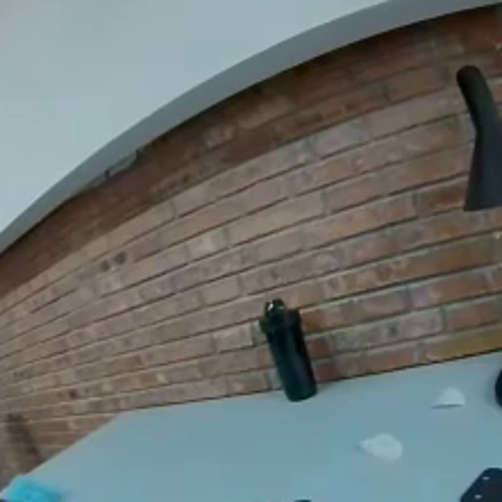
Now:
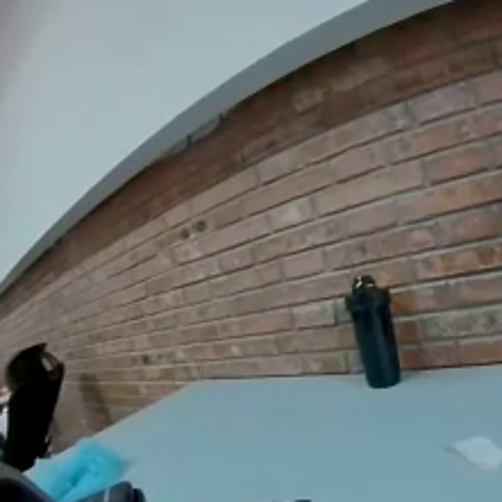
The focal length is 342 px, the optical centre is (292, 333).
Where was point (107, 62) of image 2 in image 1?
[27, 97]
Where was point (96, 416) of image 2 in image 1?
[25, 457]
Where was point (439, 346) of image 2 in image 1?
[349, 358]
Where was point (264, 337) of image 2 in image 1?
[188, 363]
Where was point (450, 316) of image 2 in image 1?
[356, 330]
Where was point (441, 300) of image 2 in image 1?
[347, 316]
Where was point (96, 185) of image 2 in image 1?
[16, 220]
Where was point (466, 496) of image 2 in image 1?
[371, 485]
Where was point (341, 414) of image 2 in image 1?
[263, 428]
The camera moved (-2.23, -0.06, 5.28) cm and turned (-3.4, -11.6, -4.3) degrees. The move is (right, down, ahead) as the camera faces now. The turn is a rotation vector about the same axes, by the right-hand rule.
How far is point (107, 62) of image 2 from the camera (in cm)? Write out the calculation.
Match in image 1: (27, 97)
Lens distortion: too large to triangulate
Estimated depth ≈ 73.9 cm
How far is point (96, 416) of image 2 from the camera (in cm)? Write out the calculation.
Match in image 1: (25, 457)
Lens distortion: too large to triangulate
Estimated depth ≈ 160.7 cm
